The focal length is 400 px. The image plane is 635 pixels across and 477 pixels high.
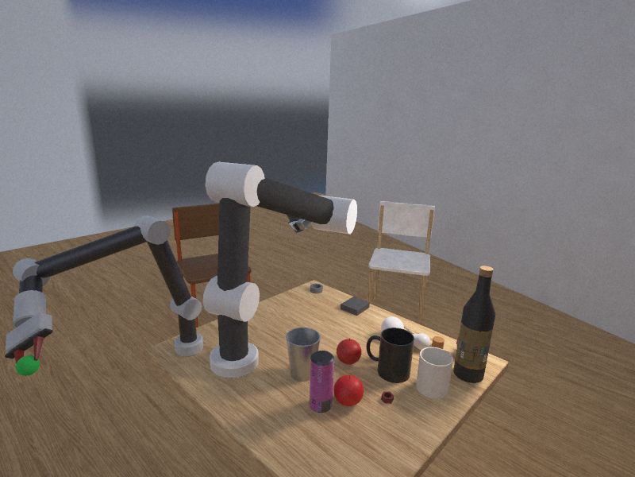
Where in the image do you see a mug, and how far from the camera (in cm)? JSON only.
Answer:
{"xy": [394, 354], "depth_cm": 99.7}

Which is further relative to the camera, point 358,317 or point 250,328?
point 358,317

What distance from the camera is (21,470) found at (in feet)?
5.804

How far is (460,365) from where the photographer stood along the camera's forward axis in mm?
1034

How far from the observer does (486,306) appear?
38.33 inches

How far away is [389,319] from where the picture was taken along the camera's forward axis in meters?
1.195

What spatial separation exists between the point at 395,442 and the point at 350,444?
3.77 inches

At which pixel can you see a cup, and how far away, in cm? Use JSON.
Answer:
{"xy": [302, 352], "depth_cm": 97.6}

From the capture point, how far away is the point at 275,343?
117.2 centimetres

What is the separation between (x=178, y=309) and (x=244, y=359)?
219 millimetres

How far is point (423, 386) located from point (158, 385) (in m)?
1.852

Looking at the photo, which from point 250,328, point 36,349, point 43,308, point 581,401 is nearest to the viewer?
point 36,349

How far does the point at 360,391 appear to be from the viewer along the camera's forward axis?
3.013 ft

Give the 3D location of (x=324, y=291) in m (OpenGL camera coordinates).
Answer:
(0.025, -0.198, -1.512)

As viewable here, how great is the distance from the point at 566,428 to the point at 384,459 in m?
1.826

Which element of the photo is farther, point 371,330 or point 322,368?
point 371,330

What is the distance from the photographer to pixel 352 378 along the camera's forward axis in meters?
0.931

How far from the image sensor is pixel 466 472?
1822mm

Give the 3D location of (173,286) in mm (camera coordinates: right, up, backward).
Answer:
(-368, -123, -1028)

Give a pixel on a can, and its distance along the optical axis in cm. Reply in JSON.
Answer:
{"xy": [321, 381], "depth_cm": 88.3}

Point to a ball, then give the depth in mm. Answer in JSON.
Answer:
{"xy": [27, 366], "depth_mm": 799}
